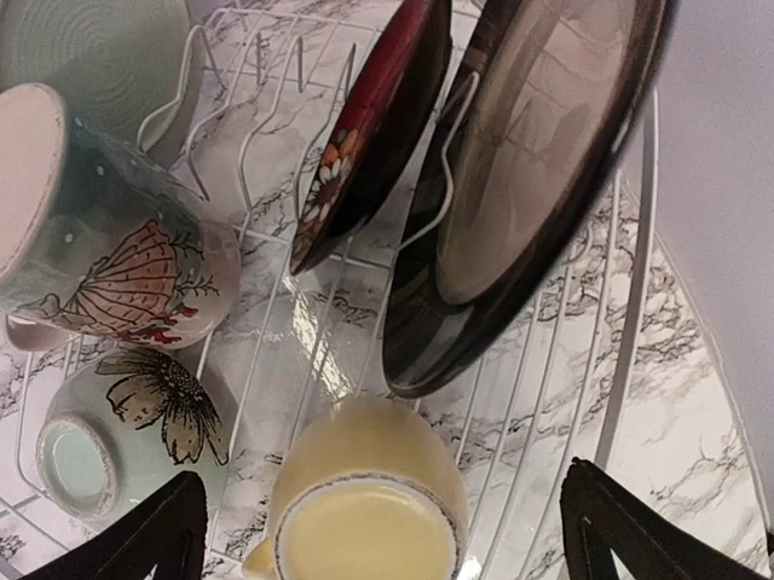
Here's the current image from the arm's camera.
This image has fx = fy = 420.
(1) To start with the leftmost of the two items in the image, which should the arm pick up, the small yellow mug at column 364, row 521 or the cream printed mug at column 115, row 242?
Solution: the cream printed mug
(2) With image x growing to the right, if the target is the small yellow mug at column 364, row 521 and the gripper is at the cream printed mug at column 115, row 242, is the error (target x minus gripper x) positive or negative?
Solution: positive
